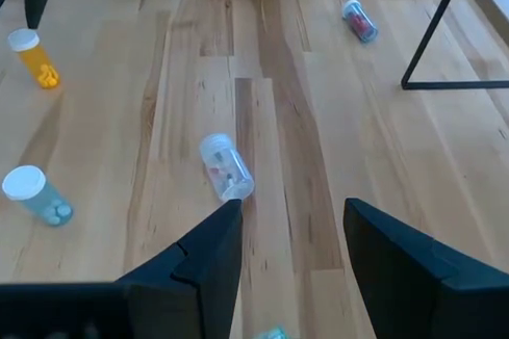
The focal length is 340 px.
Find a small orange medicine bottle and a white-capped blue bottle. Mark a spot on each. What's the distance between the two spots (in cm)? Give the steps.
Small orange medicine bottle: pixel (23, 38), depth ~ 33.3 cm
White-capped blue bottle: pixel (27, 188), depth ~ 24.4 cm
Difference across the image ~ 15.7 cm
Depth difference = 33.3 - 24.4 = 8.9 cm
Straight-line distance = sqrt(difference across the image**2 + depth difference**2) = sqrt(15.7**2 + 8.9**2) = 18.0 cm
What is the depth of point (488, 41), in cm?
47.1
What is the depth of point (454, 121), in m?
0.385
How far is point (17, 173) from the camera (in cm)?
24.8
